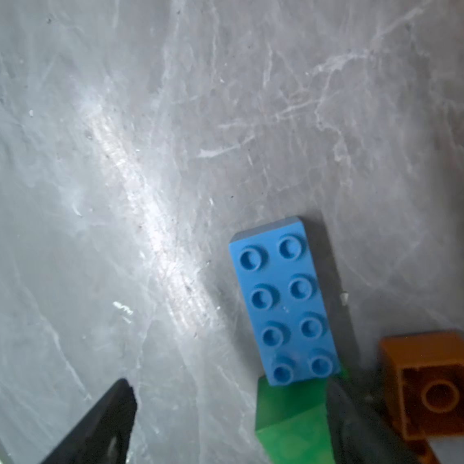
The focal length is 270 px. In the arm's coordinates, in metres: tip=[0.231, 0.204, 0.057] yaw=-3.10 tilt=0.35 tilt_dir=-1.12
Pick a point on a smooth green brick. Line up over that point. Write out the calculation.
Smooth green brick: pixel (291, 422)
Spot straight below the gripper: (235, 325)
Error right in the image ≈ 0.026 m
Error up in the image ≈ -0.022 m
Image right, in the arm's axes = (cos(yaw), sin(yaw)) = (cos(-3.10), sin(-3.10)) = (-0.999, -0.042)
Image up, in the arm's axes = (-sin(yaw), cos(yaw)) = (0.042, -0.999)
Move = error right · image right + error up · image up = 0.026 · (-0.999, -0.042) + (-0.022) · (0.042, -0.999) = (-0.027, 0.021) m
New position = tip + move = (0.231, 0.204) + (-0.027, 0.021) = (0.204, 0.225) m
Distance to move = √((-0.027)² + 0.021²) = 0.034 m
Already lined up (within 0.02 m)? 0.034 ≥ 0.02, so no
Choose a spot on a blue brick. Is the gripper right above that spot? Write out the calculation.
Blue brick: pixel (285, 302)
Spot straight below the gripper: (235, 325)
Error right in the image ≈ 0.024 m
Error up in the image ≈ 0.021 m
Image right, in the arm's axes = (cos(yaw), sin(yaw)) = (cos(-3.10), sin(-3.10)) = (-0.999, -0.042)
Image up, in the arm's axes = (-sin(yaw), cos(yaw)) = (0.042, -0.999)
Move = error right · image right + error up · image up = 0.024 · (-0.999, -0.042) + 0.021 · (0.042, -0.999) = (-0.023, -0.022) m
New position = tip + move = (0.231, 0.204) + (-0.023, -0.022) = (0.208, 0.182) m
Distance to move = √((-0.023)² + (-0.022)²) = 0.032 m
Lined up (within 0.02 m)? 0.032 ≥ 0.02, so no
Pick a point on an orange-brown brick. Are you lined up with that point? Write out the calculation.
Orange-brown brick: pixel (435, 385)
Spot straight below the gripper: (235, 325)
Error right in the image ≈ 0.086 m
Error up in the image ≈ -0.012 m
Image right, in the arm's axes = (cos(yaw), sin(yaw)) = (cos(-3.10), sin(-3.10)) = (-0.999, -0.042)
Image up, in the arm's axes = (-sin(yaw), cos(yaw)) = (0.042, -0.999)
Move = error right · image right + error up · image up = 0.086 · (-0.999, -0.042) + (-0.012) · (0.042, -0.999) = (-0.086, 0.008) m
New position = tip + move = (0.231, 0.204) + (-0.086, 0.008) = (0.145, 0.212) m
Distance to move = √((-0.086)² + 0.008²) = 0.086 m
Lined up (within 0.02 m)? 0.086 ≥ 0.02, so no
